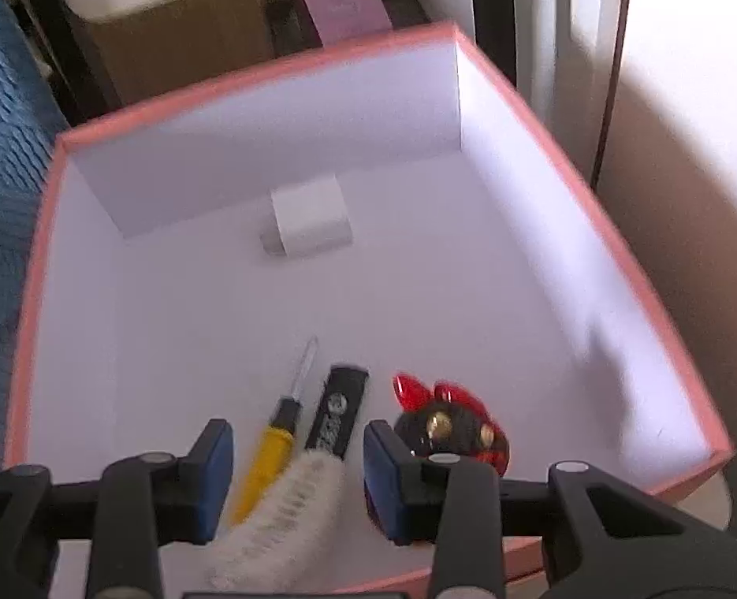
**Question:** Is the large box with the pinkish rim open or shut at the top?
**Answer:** It is open at the top.

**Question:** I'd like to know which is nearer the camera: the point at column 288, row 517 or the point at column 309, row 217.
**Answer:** the point at column 288, row 517

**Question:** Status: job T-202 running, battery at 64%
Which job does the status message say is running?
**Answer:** T-202

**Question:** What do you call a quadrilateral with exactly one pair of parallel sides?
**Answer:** It is called a trapezoid, or a trapezium in British English.

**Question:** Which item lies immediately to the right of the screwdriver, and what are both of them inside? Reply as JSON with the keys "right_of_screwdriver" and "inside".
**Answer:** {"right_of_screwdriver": "fluffy white item with a black handle", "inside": "white box with a pink rim"}

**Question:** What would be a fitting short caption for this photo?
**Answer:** Gripper above a box of small objects

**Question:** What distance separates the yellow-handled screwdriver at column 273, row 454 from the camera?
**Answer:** around 12.9 in

